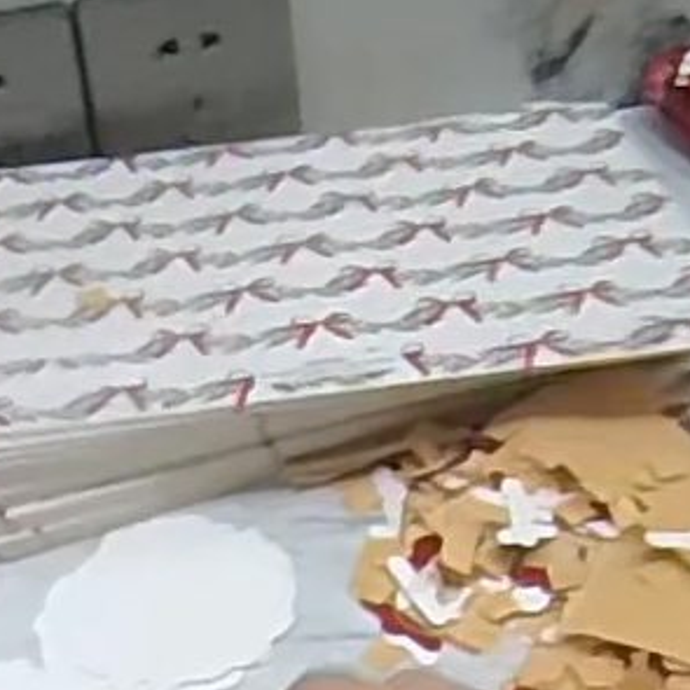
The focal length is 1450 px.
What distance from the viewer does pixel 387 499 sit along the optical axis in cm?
44.9

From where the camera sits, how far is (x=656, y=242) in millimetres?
492

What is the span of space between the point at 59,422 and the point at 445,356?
11.8 centimetres

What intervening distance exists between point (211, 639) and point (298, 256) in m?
0.149

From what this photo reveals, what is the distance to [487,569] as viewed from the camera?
0.416 m

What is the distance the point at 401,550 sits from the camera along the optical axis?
0.429 m

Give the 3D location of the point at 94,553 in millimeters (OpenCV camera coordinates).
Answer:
(-76, 63, 435)

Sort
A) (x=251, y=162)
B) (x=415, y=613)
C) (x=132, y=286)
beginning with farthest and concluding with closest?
(x=251, y=162), (x=132, y=286), (x=415, y=613)

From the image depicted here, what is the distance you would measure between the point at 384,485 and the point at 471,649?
0.074 metres

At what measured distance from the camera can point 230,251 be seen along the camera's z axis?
0.505 m

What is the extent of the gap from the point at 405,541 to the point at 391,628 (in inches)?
1.34

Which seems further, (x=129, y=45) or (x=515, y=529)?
(x=129, y=45)

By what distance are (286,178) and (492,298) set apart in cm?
11.3

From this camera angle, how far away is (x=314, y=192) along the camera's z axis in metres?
0.537

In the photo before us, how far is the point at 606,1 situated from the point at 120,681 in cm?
38.3

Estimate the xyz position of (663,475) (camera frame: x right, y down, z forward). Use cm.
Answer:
(9.4, 3.9, 43.3)

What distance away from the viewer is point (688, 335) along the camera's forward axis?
448 millimetres

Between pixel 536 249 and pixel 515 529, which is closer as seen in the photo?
pixel 515 529

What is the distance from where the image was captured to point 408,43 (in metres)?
0.608

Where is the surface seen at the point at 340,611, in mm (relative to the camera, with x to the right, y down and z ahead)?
(-1, 76, 413)

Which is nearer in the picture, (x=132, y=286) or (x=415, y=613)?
(x=415, y=613)

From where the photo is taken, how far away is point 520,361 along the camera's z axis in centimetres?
44.1

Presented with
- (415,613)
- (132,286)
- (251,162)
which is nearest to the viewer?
(415,613)
